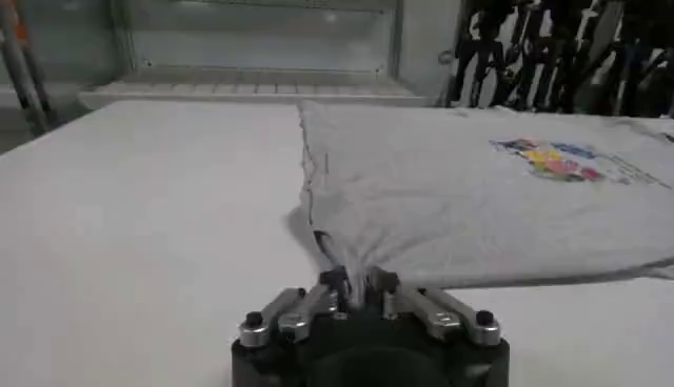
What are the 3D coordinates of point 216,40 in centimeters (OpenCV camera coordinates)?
(-33.9, -44.0, 96.4)

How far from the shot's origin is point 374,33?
1.007m

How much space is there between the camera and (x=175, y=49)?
97.4 centimetres

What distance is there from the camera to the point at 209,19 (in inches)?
39.06

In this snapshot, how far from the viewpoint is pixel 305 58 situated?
39.61 inches

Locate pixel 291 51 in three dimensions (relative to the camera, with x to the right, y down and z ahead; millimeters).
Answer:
(-134, -423, 996)

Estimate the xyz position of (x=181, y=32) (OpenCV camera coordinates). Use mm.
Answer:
(-443, -471, 977)

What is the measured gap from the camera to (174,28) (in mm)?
974

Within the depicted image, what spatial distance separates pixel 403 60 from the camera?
1.007 m

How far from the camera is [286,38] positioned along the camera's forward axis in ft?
3.222

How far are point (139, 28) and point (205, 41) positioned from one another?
195 mm

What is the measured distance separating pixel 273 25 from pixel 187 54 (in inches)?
10.10

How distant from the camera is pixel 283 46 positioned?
3.269 ft

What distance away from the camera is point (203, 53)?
984mm
